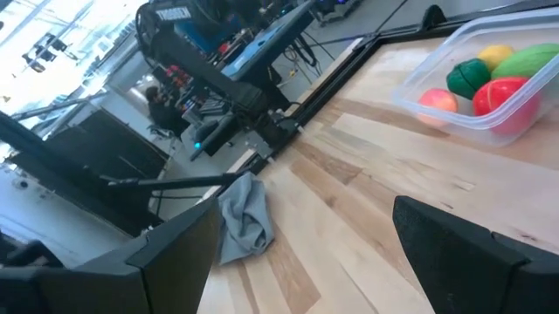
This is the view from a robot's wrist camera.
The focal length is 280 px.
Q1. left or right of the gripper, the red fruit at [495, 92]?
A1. Right, that's it.

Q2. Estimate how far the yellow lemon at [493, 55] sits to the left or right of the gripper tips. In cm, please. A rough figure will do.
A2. From here, 27 centimeters right.

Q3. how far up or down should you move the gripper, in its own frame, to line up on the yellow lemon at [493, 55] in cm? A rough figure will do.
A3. Estimate: 5 centimeters up.

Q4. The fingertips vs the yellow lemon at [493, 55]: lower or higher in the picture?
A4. The fingertips are lower in the picture.

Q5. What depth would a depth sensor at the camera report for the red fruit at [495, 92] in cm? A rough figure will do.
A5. I'd estimate 31 centimeters.

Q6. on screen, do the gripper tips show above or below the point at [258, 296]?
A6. The gripper tips appear above the point at [258, 296] in the photo.

